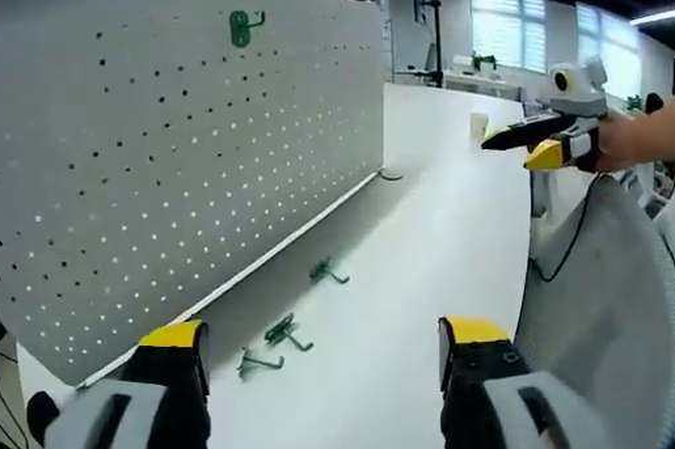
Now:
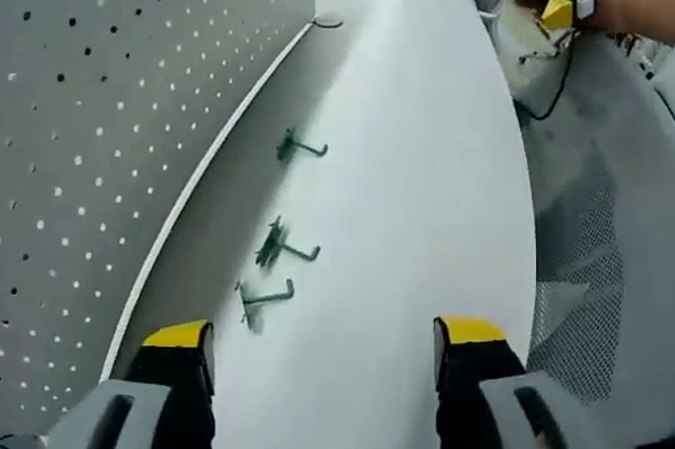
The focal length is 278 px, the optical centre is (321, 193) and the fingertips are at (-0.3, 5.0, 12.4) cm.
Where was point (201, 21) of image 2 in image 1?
[280, 162]
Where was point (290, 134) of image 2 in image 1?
[326, 261]
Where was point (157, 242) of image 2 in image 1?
[187, 312]
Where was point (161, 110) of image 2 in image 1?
[222, 225]
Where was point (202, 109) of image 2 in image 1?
[254, 234]
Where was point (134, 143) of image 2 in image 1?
[195, 241]
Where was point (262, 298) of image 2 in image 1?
[259, 361]
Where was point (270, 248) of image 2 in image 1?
[278, 333]
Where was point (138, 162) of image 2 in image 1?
[194, 255]
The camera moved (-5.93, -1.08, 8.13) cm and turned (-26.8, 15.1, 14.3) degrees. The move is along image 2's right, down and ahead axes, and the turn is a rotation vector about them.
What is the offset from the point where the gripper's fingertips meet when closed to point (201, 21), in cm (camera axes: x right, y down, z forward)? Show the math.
Match in image 1: (280, 162)
Lens distortion: too large to triangulate
Estimated depth ~ 20.5 cm
Right of the camera ~ -11.2 cm
Down from the camera ~ -16.1 cm
From the fingertips = (right, down, depth) - fingertips = (-11.2, -16.1, 20.5) - (-0.3, 5.0, 12.4) = (-10.9, -21.1, 8.1) cm
Between the fingers? no
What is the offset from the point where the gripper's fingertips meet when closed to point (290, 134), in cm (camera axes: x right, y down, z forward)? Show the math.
Match in image 1: (326, 261)
Lens distortion: small
Without the rotation = (326, 261) rotated by (26.8, -15.1, -14.3) degrees = (251, 135)
Shift in x = 251 - 290 = -39 px
Pixels from centre = 251 - 321 = -70 px
Depth = (focal length * move right - pixels from centre * move ahead) / shift = (278 * (-5.93) - (-70) * 8.13) / (-39) = (-1648.54 - (-569.1)) / (-39) = -1079.44 / (-39) = 27.7 cm
Right of the camera ~ -3.1 cm
Down from the camera ~ -6.1 cm
From the fingertips = (right, down, depth) - fingertips = (-3.1, -6.1, 27.7) - (-0.3, 5.0, 12.4) = (-2.8, -11.1, 15.3) cm
Between the fingers? no
